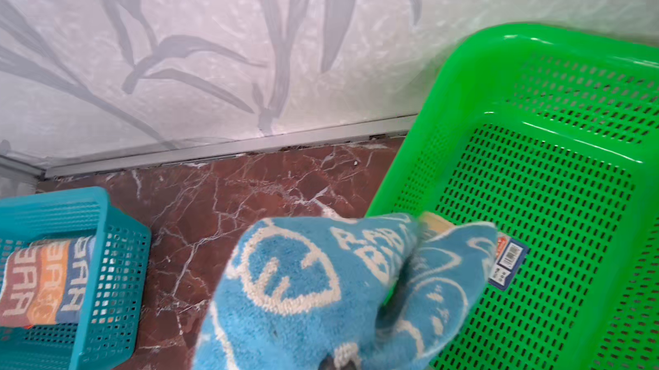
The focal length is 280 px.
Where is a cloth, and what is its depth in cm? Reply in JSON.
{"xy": [45, 274], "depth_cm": 47.7}
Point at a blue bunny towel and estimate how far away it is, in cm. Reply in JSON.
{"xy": [308, 280], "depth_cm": 9.8}
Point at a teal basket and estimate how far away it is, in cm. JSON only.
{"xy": [12, 368], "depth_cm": 42.2}
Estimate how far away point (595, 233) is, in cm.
29.6
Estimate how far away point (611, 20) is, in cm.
26.8
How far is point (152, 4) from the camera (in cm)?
26.8
